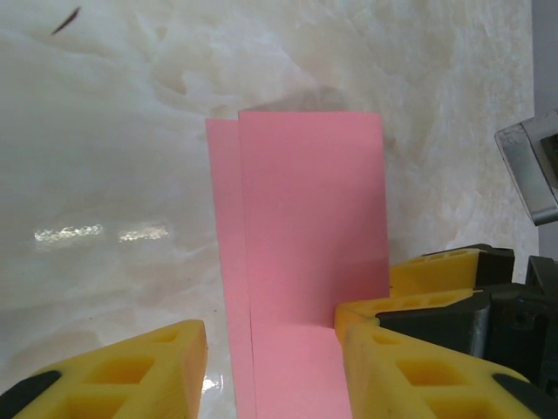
* **estimated 3D distance, point (171,191) to point (448,125) (centimeters):** 25.5
* **dist point (262,340) to point (391,381) (centimeters):** 9.6
* **farther from viewpoint point (171,191) vs point (262,340):** point (262,340)
* **closest between point (448,125) and point (140,361):** point (140,361)
* **sensor-to-point (260,390) distance (centimeters):** 15.1
* **point (440,372) range from camera (centimeters):** 7.0
* **camera depth of point (391,381) (centimeters):** 6.1
